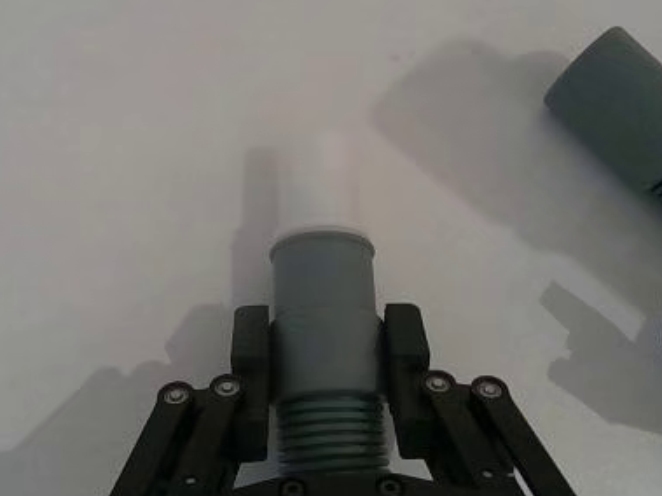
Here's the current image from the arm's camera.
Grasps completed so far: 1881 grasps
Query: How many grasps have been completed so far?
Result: So far, 1881 grasps have been completed.
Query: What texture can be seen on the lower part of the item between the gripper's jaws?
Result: It has a series of horizontal ridges running around it.
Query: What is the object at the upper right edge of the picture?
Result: A dark grey cylindrical object
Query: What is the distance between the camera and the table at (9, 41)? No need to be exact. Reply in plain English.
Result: Along the camera's viewing axis, the table at (9, 41) is 18 cm out.
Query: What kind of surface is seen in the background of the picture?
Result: It is a plain, smooth, whitish surface with shadows on it.
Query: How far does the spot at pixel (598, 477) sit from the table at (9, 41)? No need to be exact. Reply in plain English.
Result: The segment joining the table at (9, 41) and the spot at pixel (598, 477) has a length of 20 cm.
